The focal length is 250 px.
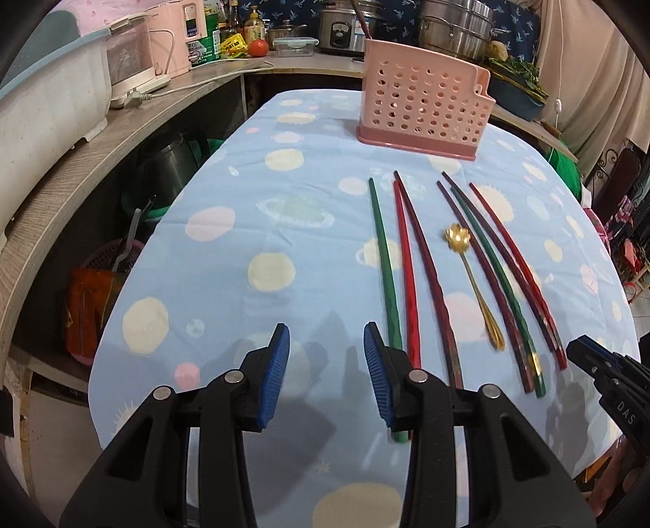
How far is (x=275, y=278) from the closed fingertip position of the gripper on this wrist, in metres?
0.064

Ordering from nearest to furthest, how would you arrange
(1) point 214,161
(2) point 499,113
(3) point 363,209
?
(3) point 363,209 → (1) point 214,161 → (2) point 499,113

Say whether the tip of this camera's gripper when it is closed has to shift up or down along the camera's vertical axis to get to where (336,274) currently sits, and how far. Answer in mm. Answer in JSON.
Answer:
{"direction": "up", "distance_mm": 26}

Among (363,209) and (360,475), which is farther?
(363,209)

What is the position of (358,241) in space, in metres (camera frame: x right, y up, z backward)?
(0.027, 0.018, -0.202)

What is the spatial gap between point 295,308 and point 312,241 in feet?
0.200

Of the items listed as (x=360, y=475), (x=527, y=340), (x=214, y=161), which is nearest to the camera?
(x=360, y=475)

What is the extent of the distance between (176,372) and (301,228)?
149 mm

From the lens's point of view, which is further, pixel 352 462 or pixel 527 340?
pixel 527 340

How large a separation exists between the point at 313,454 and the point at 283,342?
0.074m

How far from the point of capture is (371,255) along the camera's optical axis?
0.195 m

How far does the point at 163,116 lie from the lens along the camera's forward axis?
247 millimetres

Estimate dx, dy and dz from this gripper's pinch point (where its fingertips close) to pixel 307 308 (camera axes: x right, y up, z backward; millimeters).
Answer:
(-12, 4, -36)

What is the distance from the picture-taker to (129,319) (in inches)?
5.87

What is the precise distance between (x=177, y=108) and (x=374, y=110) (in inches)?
11.24

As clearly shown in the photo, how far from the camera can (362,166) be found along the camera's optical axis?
268mm

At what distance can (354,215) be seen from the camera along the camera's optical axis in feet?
0.722

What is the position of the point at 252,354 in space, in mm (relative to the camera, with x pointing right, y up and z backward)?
(-29, -36, -92)

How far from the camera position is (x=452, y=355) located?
145 mm

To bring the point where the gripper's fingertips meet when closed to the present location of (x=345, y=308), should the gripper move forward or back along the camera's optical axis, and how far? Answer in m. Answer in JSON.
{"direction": "forward", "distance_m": 0.036}

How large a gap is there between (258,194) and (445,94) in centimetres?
25.7

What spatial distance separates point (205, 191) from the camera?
23.6 cm

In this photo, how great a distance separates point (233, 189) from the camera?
0.237m

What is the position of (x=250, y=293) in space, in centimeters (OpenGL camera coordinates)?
(-5.3, -2.2, -17.0)

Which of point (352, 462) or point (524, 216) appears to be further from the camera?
point (524, 216)

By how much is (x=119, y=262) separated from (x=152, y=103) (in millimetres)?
344

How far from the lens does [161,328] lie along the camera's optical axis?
0.488 ft
